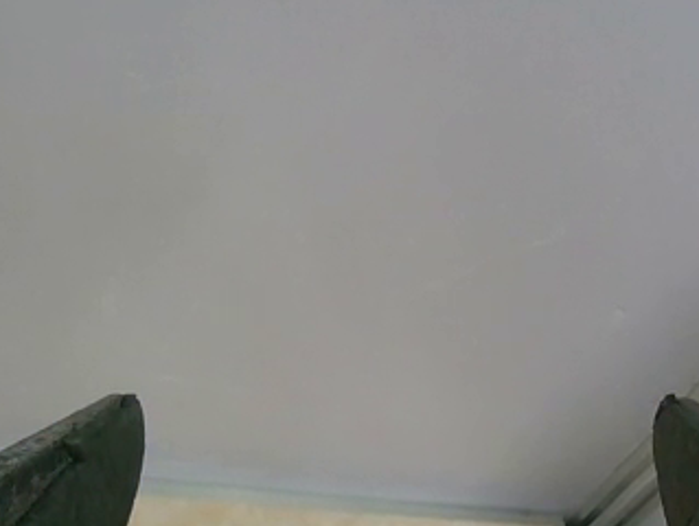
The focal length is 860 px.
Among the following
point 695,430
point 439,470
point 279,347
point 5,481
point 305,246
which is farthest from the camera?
point 439,470

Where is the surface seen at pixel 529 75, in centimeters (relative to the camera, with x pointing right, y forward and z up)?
(8.7, 41.3, 9.0)

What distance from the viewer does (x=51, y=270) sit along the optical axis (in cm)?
47.8

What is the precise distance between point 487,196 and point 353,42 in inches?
4.68

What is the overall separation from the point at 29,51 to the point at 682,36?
0.982 ft

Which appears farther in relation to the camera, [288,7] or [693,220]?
[693,220]

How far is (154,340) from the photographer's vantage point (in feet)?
1.71

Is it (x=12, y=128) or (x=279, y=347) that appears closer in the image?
(x=12, y=128)

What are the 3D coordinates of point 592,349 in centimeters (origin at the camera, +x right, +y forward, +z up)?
(16.3, 56.1, -5.8)

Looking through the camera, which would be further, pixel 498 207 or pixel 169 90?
pixel 498 207

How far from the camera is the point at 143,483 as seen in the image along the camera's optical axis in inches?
23.11

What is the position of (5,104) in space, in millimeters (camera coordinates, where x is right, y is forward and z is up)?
(-156, 406, 72)

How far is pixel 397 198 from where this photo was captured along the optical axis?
46.1 cm

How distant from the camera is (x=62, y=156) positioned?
0.43 metres

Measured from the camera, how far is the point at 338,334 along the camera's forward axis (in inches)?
20.88

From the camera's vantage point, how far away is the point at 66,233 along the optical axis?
0.46 metres

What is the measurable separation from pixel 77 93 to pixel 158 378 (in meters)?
0.20

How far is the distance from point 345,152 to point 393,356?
0.535ft

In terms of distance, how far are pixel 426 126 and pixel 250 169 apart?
0.299 ft

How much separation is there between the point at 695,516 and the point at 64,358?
18.09 inches

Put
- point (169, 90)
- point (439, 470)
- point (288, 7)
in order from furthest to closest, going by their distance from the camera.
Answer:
1. point (439, 470)
2. point (169, 90)
3. point (288, 7)

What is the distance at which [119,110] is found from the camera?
41.3 cm

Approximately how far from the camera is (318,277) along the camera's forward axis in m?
0.50
